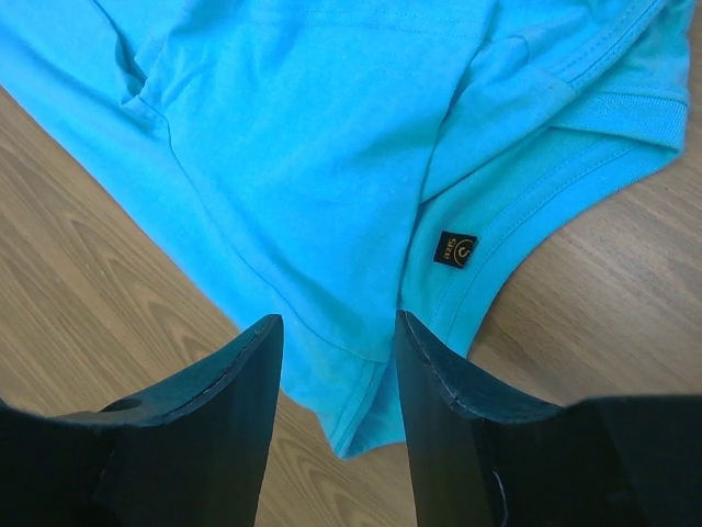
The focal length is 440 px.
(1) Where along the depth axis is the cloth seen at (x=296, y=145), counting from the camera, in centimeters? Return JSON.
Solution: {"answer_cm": 22.9}
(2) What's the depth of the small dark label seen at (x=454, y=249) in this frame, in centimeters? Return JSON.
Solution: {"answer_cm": 20.5}
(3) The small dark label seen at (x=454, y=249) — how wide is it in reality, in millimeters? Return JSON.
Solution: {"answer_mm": 15}
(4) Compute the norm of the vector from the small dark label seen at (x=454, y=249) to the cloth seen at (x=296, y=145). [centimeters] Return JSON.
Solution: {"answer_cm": 9.9}
